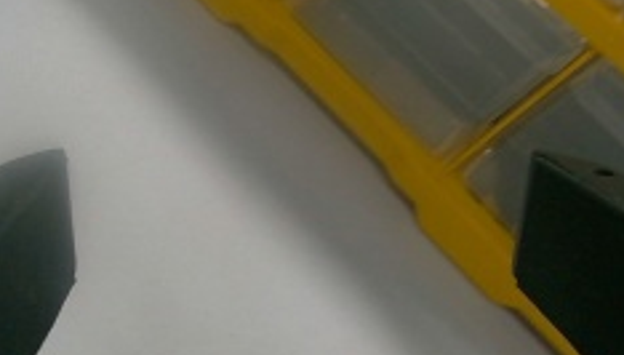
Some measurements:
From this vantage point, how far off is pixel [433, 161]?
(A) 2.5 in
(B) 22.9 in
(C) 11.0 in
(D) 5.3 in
(C) 11.0 in

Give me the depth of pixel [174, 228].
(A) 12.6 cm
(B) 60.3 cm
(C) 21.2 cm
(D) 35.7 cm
(C) 21.2 cm

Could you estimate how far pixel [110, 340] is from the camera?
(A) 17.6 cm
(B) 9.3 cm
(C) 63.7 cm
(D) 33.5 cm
(A) 17.6 cm

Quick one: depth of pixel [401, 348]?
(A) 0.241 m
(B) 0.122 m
(A) 0.241 m

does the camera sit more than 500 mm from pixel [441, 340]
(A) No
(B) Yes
(A) No

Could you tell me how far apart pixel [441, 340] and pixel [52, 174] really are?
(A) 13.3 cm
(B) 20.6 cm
(B) 20.6 cm

